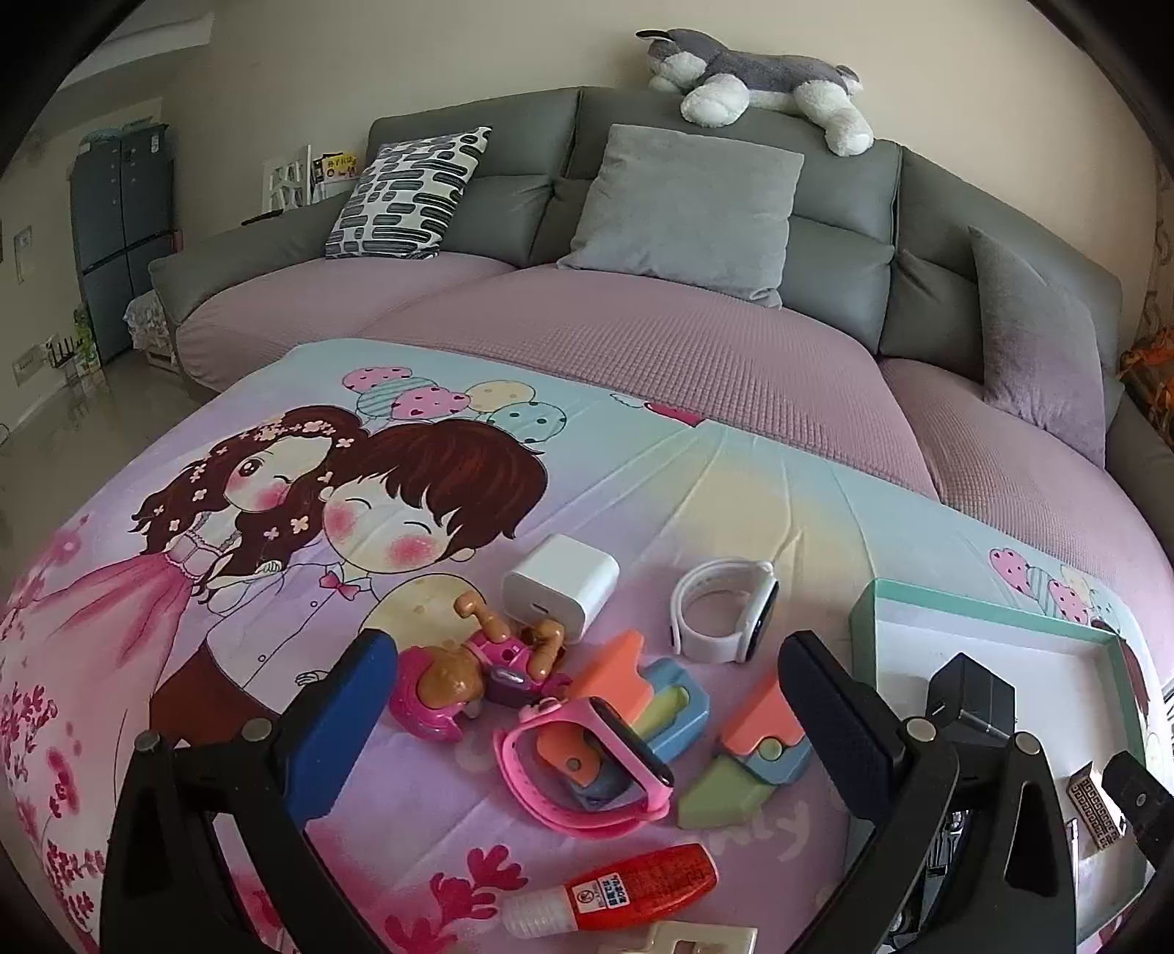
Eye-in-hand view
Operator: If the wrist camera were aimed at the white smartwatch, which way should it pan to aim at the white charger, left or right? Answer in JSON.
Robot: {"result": "left"}
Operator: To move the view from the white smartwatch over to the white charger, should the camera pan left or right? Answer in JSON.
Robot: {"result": "left"}
